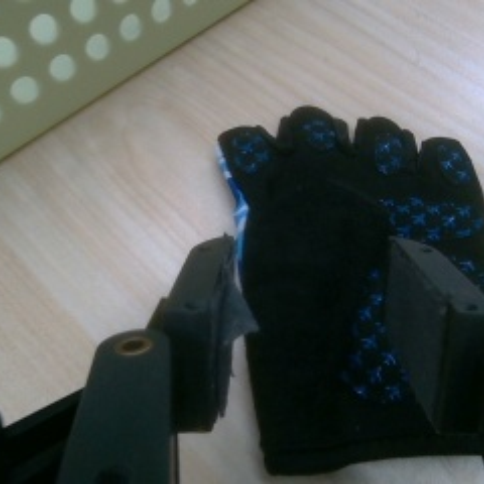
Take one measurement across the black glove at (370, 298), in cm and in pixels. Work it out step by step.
Actual size ~ 10.4 cm
Edges: (350, 142), (391, 456)
Size in pixels = sqrt((391 - 350)**2 + (456 - 142)**2) = 317 px
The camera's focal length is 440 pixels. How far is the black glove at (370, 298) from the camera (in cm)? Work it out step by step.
Depth = focal length * actual size / size in pixels = 440 * 10.4 / 317 = 14.4 cm
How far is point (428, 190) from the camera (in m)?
0.151
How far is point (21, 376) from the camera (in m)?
0.129
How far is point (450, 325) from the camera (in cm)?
7.1
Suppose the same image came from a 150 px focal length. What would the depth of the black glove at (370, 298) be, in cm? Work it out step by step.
Depth = focal length * actual size / size in pixels = 150 * 10.4 / 317 = 4.9 cm
